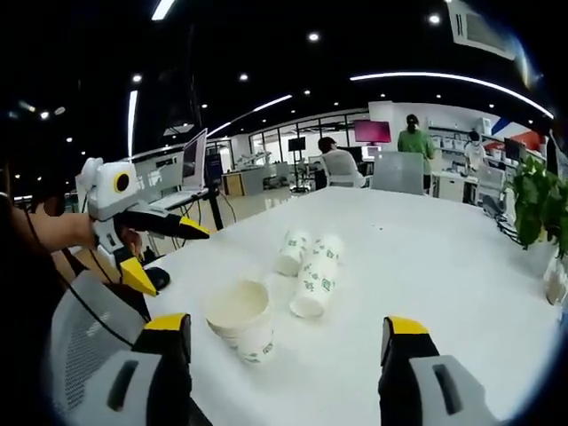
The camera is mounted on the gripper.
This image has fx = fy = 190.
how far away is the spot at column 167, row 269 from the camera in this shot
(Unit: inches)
It's about 17.5 in away.
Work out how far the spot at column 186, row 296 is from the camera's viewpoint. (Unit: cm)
The camera is 33.1 cm from the spot at column 186, row 296.
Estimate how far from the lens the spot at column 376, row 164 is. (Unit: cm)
I'd say 140.4 cm.
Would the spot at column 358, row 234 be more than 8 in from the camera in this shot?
Yes.
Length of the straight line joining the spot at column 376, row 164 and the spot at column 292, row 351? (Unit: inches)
About 62.5 in apart.
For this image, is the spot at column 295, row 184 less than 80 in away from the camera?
No.
